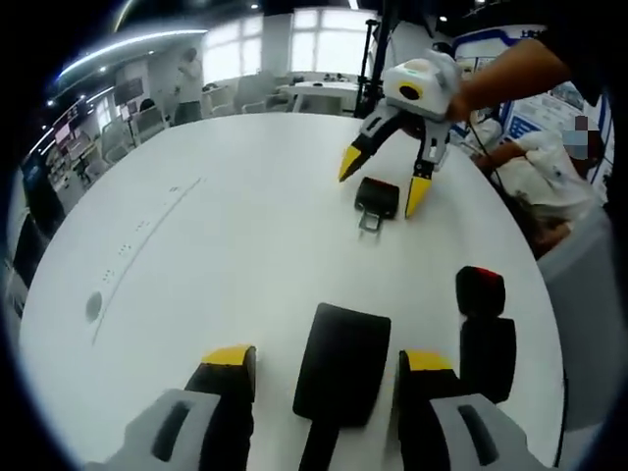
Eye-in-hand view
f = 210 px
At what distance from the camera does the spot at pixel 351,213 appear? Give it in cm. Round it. 23 cm
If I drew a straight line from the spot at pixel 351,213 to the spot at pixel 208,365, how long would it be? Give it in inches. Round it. 8 in
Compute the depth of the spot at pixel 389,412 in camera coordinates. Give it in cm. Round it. 11 cm
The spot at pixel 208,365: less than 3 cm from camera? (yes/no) no
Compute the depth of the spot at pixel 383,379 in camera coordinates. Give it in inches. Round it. 5 in
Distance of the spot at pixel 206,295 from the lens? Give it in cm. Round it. 16 cm
